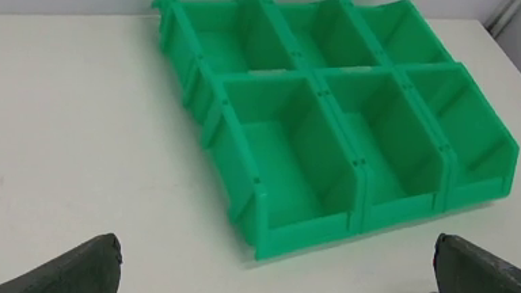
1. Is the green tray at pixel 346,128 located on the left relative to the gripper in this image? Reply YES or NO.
NO
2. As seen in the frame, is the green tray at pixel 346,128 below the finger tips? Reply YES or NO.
NO
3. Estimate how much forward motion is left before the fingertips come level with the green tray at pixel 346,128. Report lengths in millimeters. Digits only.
315
